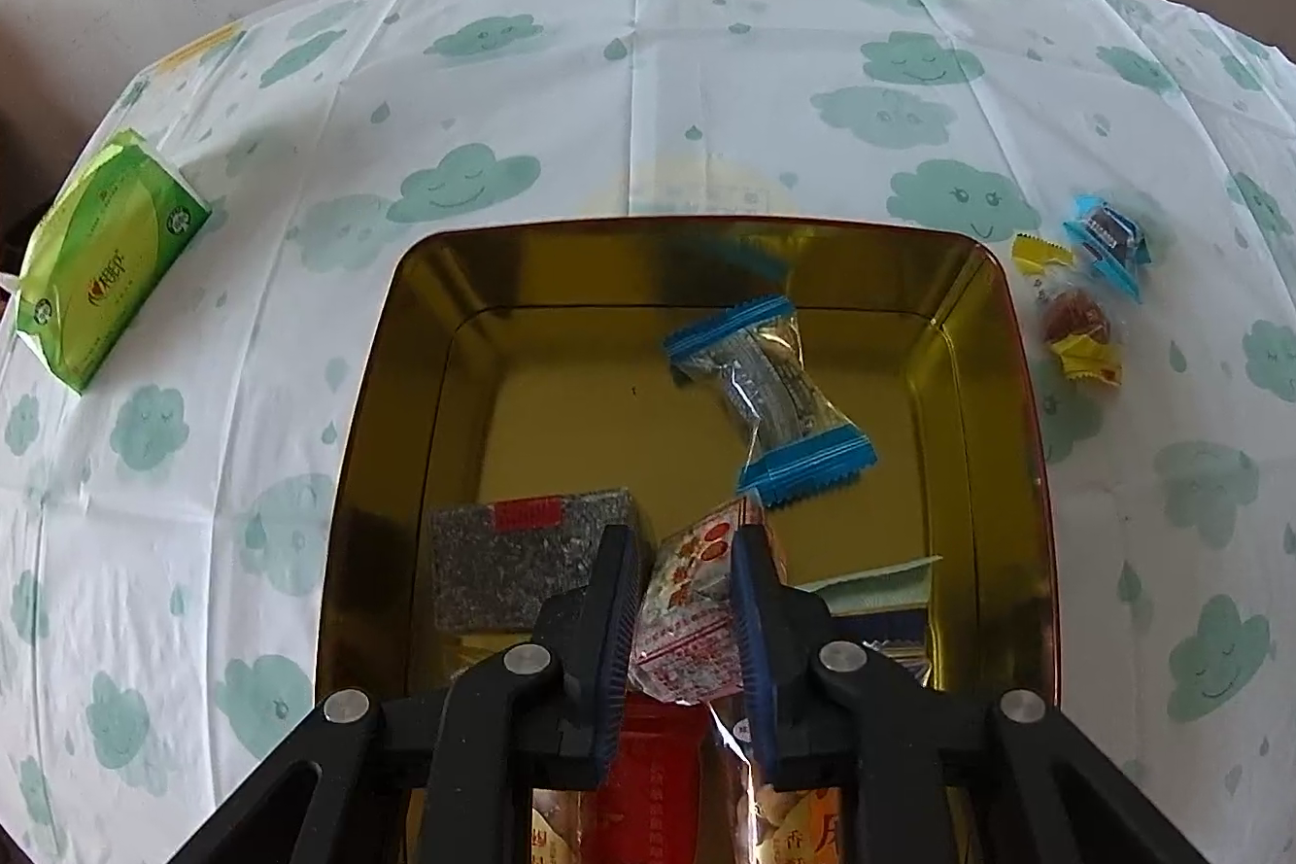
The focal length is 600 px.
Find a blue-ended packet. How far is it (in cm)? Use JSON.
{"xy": [769, 393], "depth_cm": 16.6}
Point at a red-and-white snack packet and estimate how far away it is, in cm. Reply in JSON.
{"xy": [688, 599], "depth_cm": 12.0}
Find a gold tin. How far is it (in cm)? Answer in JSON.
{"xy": [688, 234], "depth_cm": 15.8}
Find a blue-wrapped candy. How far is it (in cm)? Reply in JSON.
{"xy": [1105, 237], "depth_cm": 18.3}
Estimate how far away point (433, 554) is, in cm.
14.6
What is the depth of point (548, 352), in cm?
19.8
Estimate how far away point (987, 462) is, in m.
0.158
